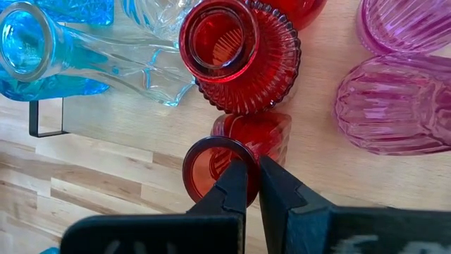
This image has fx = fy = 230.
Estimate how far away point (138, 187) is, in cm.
43.0
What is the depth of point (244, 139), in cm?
11.7
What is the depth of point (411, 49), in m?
0.14
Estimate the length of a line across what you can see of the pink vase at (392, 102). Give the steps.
True span ≈ 5.8 cm
Opposite edges: (392, 53), (392, 154)
Apparent span = 154 - 53 = 101 px
